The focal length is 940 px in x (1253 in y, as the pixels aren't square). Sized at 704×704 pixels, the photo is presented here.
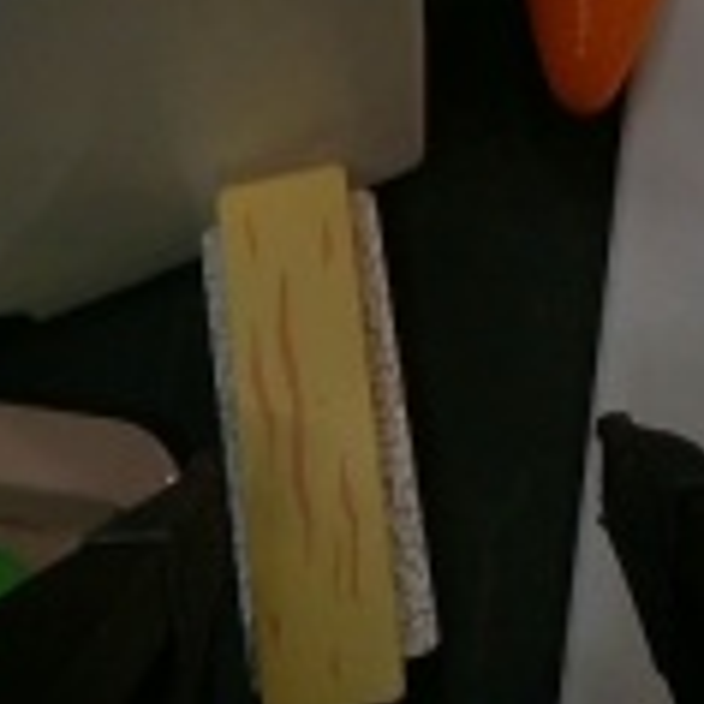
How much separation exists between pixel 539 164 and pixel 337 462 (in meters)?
0.071

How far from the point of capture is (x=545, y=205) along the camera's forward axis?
0.199m

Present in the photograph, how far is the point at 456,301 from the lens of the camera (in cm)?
19.8

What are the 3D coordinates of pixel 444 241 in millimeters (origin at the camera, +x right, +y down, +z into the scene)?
(20, -18, 200)

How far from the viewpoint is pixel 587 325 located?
0.195 m

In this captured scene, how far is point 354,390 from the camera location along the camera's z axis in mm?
168

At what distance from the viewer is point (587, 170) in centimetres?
20.0

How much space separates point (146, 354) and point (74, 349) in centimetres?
1.6

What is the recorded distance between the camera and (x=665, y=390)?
0.625ft

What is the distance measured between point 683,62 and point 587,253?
0.039 metres

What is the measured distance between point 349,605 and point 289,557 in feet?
0.040

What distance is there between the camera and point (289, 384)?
169 millimetres

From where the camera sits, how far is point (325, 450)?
0.167m

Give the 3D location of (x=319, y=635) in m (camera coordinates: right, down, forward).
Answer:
(-0.006, 0.037, 0.163)

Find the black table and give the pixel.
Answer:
(528, 462)
